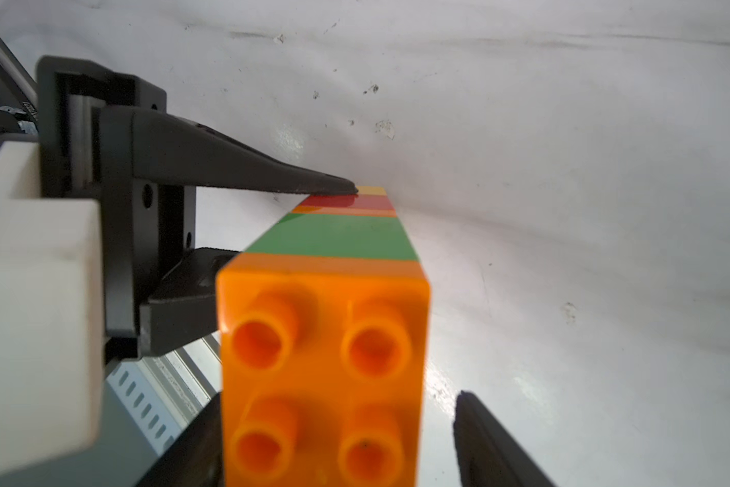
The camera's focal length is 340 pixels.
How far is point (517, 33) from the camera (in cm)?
18.2
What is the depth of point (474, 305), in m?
0.198
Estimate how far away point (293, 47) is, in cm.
22.5
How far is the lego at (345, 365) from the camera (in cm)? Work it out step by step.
Real size ~ 3.4 cm
Edge pixels: (222, 365), (423, 365)
Apparent size = 423 - 222 = 201 px
Depth = focal length * real size / apparent size = 340 * 3.4 / 201 = 5.8 cm
